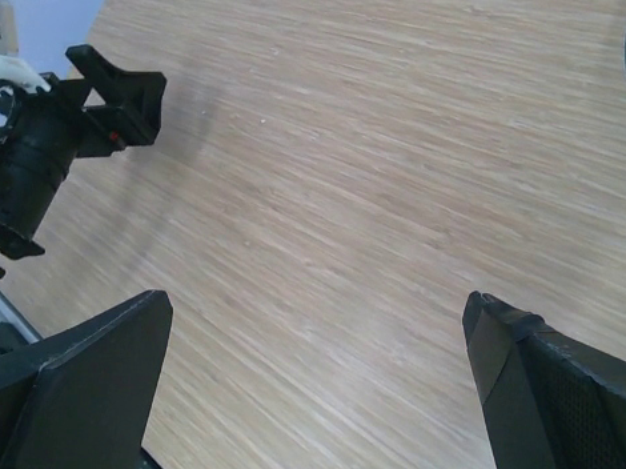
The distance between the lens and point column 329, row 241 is 41.8 centimetres.
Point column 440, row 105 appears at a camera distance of 40.0 centimetres.
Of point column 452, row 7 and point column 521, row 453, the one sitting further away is point column 452, row 7.
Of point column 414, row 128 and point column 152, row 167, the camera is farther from point column 152, row 167.
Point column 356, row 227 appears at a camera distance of 40.9 centimetres.
